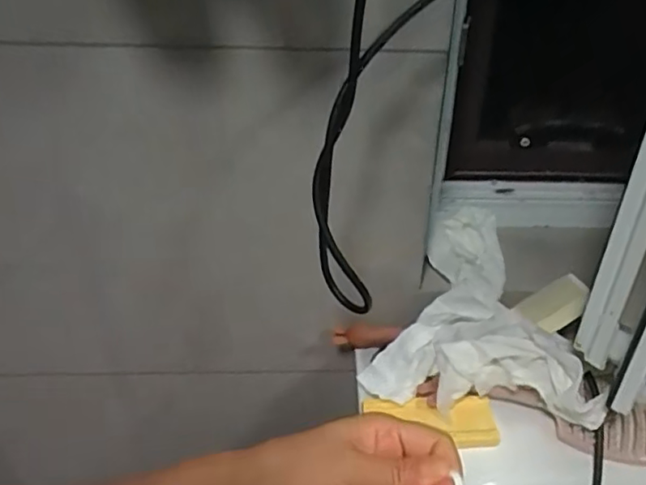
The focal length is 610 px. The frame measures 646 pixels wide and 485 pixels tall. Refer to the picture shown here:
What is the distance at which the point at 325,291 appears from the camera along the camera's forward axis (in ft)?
2.21

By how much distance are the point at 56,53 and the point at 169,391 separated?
0.42m

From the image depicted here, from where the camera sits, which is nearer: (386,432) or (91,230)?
(386,432)

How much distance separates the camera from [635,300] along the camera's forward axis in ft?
1.61

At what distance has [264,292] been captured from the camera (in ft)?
2.24

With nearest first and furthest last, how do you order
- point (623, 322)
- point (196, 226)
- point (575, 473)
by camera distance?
point (623, 322) < point (575, 473) < point (196, 226)

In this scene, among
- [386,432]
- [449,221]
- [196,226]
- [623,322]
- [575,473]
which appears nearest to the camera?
[386,432]

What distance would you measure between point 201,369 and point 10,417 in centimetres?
23.6

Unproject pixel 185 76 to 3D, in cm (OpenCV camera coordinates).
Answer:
(-11.0, -13.3, 49.7)

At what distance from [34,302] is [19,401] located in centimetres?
13.6

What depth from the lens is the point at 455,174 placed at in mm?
764

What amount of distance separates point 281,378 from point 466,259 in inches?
10.33

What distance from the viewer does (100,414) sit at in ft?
2.49

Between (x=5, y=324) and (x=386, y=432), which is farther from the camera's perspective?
(x=5, y=324)

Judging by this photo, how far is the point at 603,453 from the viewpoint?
22.09 inches

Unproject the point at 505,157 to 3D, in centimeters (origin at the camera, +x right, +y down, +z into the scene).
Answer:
(23.2, -10.8, 76.3)

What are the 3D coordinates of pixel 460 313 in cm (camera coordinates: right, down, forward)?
(14.6, 7.5, 63.7)

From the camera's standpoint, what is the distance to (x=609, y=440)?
0.57 metres

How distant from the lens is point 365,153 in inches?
24.21

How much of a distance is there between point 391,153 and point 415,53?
0.485 ft

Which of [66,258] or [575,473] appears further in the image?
[66,258]

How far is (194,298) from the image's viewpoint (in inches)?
27.40

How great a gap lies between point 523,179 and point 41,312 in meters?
0.60
